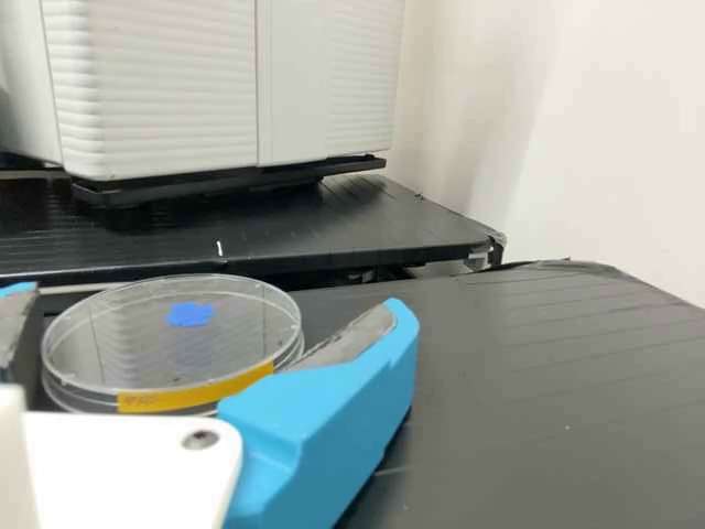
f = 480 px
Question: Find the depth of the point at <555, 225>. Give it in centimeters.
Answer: 38.7 cm

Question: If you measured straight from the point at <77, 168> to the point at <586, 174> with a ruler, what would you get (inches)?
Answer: 13.7 in

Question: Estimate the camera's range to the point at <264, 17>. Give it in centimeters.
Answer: 35.2 cm

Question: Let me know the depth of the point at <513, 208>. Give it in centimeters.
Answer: 42.5 cm

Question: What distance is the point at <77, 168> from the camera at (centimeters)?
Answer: 30.5 cm

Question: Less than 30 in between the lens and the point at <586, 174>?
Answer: yes

